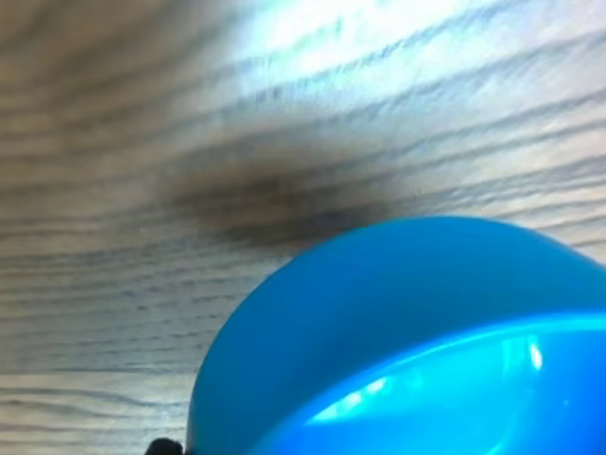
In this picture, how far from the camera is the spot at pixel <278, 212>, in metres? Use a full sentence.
From where the picture was taken, the spot at pixel <278, 212> is about 0.160 m away.

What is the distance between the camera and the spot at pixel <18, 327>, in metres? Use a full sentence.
The camera is separated from the spot at pixel <18, 327> by 0.160 m.

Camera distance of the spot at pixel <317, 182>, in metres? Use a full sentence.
The photo places the spot at pixel <317, 182> at a depth of 0.159 m.

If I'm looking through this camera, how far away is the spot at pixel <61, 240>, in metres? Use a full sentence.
The depth of the spot at pixel <61, 240> is 0.153 m.

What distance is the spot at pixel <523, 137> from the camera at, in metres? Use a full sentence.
From the viewpoint of this photo, the spot at pixel <523, 137> is 0.163 m away.

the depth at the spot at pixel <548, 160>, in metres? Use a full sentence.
The depth of the spot at pixel <548, 160> is 0.167 m.

